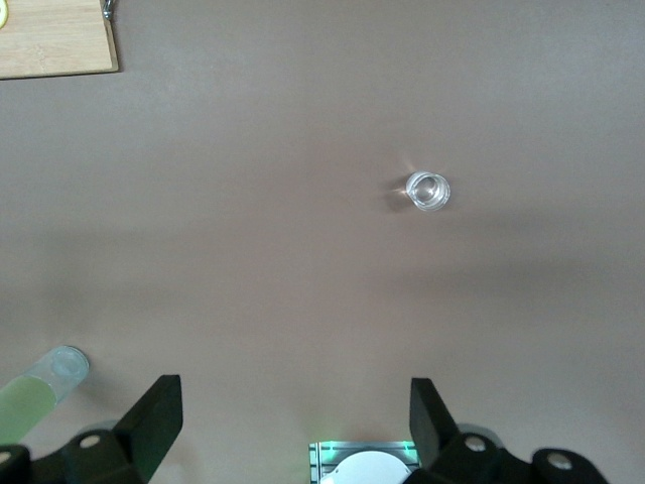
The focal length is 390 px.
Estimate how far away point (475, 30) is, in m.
0.498
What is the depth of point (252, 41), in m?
0.511
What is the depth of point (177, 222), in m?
0.586
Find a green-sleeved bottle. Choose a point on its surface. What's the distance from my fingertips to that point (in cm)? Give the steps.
Where the fingertips would meet: at (299, 385), depth ≈ 16.4 cm
Green-sleeved bottle: at (39, 388), depth ≈ 56.6 cm
Ahead = object depth − fingertip depth = 56.6 − 16.4 = 40.2 cm
Right of the fingertips ≈ -40.7 cm
Down from the fingertips ≈ 15.3 cm
Distance = √(ahead² + right² + down²) = √(40.2² + (-40.7)² + 15.3²) = 59.2 cm
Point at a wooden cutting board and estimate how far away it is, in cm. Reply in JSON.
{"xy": [49, 45], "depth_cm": 50.4}
